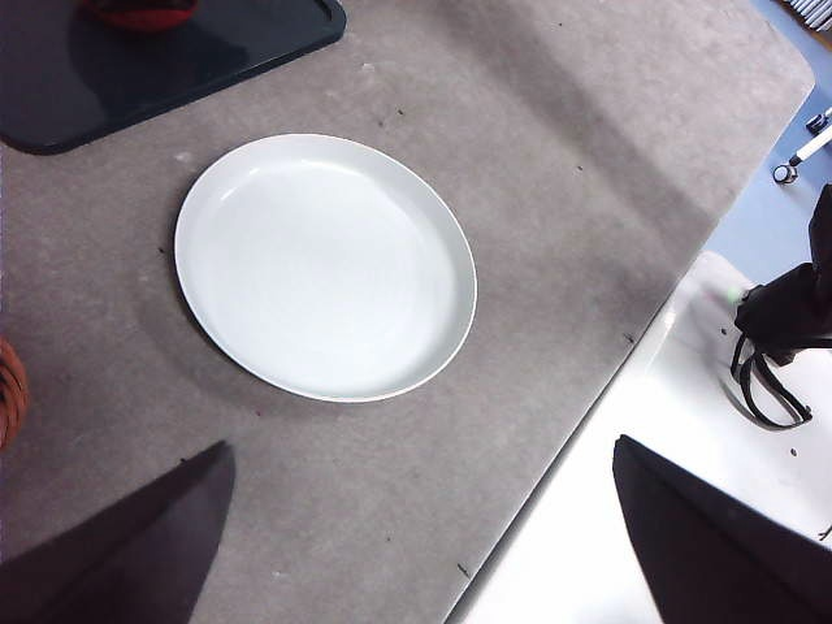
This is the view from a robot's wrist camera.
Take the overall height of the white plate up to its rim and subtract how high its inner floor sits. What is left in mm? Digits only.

13

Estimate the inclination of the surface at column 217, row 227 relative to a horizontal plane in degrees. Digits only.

19

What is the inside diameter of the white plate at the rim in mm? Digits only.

177

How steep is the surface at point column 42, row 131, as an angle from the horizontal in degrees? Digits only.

2

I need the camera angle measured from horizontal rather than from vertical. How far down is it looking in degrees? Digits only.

56

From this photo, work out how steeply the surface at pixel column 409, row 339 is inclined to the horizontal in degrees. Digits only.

5

